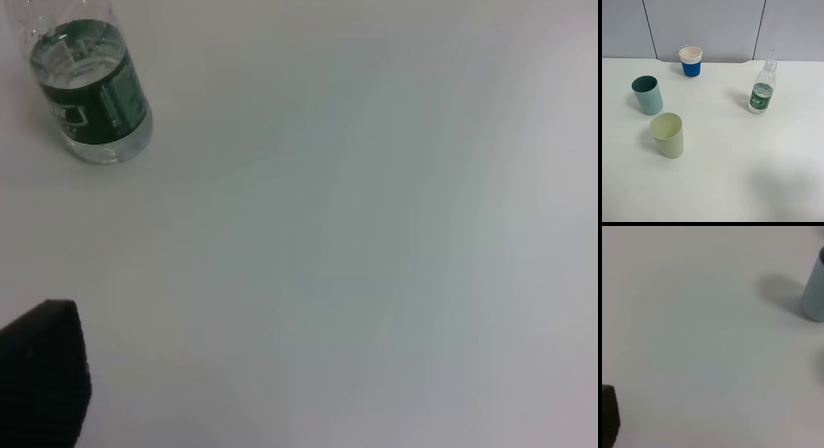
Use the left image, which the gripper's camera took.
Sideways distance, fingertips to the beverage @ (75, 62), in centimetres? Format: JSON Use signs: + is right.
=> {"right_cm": -14.7}
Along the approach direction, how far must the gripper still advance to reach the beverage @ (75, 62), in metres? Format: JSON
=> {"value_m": 0.254}
